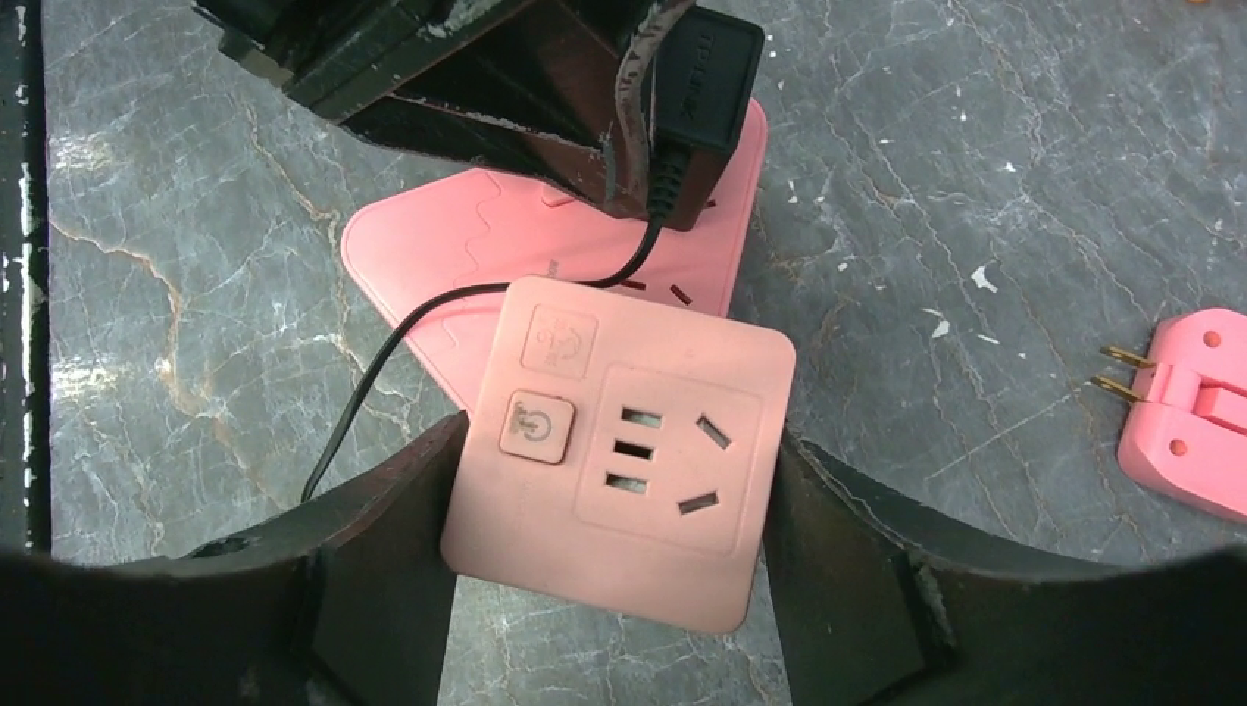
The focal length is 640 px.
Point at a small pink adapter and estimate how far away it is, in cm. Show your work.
Pixel: (1184, 437)
Edge pixels: (1169, 319), (1169, 494)
Size in the image = 494 - 319 = 175 px
Real size ≈ 6.0 cm
Distance = focal length × real size / size in the image = 640 × 6.0 / 175 = 21.9 cm
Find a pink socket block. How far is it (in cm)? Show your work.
Pixel: (612, 493)
Edge pixels: (587, 603), (657, 305)
Size in the image = √((657 - 587)² + (603 - 305)²) = 306 px
Real size ≈ 5.7 cm
Distance = focal length × real size / size in the image = 640 × 5.7 / 306 = 11.9 cm
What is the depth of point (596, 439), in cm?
11.8
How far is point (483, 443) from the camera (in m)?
0.12
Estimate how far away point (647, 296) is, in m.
0.18
